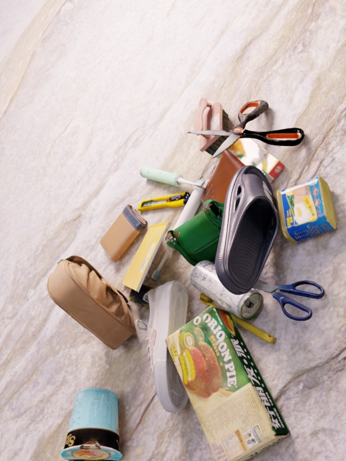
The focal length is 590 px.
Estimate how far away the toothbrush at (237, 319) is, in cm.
106.3
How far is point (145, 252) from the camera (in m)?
1.184
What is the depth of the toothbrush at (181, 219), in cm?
122.5
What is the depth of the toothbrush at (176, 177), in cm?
128.5
